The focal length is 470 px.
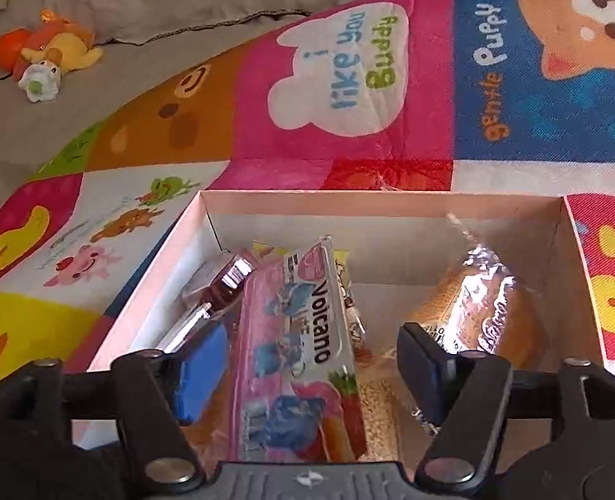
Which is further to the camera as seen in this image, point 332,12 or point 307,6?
point 307,6

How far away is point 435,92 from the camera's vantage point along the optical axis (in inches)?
13.58

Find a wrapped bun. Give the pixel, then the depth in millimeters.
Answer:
(476, 311), 185 millimeters

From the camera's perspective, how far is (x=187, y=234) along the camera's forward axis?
246 mm

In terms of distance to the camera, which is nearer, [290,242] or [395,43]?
[290,242]

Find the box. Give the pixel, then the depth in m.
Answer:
(581,261), 0.172 m

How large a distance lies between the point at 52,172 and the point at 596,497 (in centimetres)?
61.3

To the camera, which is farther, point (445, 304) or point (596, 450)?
point (445, 304)

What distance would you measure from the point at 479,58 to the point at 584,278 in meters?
0.231

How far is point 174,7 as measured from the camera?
108.5cm

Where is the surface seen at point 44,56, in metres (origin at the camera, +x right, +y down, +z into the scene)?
(-0.663, -0.474, 0.982)

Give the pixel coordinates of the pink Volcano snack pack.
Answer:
(298,362)

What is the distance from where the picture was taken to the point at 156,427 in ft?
0.222

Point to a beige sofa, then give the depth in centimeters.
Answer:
(178,13), 109.3 centimeters

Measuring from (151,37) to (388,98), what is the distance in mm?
1043

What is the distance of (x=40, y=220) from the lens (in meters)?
0.497

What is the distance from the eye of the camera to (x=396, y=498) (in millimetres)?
53

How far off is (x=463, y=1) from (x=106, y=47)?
1174 mm

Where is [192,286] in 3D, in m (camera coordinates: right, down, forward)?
(-0.058, 0.019, 0.235)

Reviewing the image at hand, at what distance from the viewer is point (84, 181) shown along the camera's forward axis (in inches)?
19.11

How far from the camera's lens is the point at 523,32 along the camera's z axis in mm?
316
